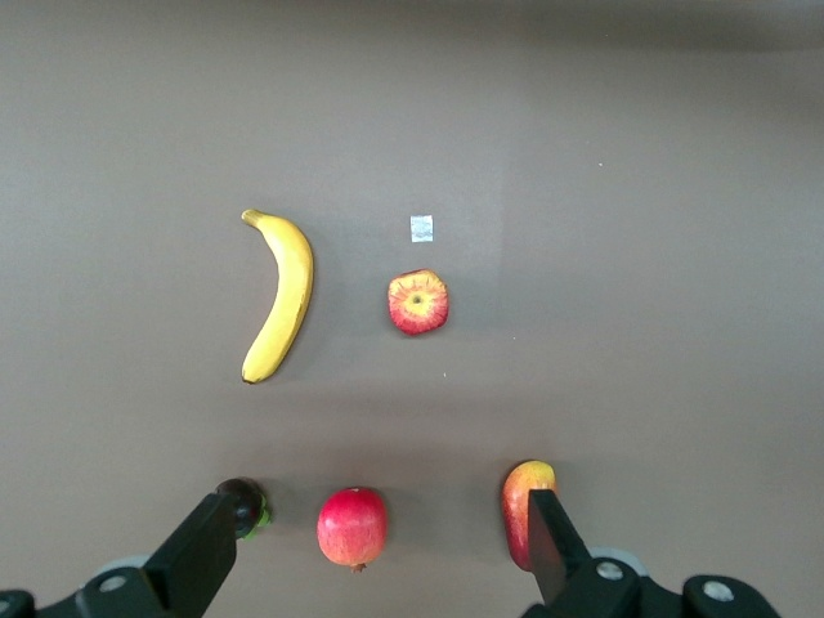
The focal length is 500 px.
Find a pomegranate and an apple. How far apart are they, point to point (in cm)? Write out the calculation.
Pomegranate: pixel (353, 524), depth ≈ 51.3 cm
Apple: pixel (419, 295), depth ≈ 50.9 cm
Difference in the image plane ≈ 24.6 cm
Depth difference = 51.3 − 50.9 = 0.4 cm
Straight-line distance = √(difference in the image plane² + depth difference²) = √(24.6² + 0.4²) = 24.6 cm
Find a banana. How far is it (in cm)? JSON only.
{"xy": [290, 247], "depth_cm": 53.4}
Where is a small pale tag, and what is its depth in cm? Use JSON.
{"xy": [421, 222], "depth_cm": 56.5}
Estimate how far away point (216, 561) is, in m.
0.136
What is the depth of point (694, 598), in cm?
10.0
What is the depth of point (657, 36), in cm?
55.8
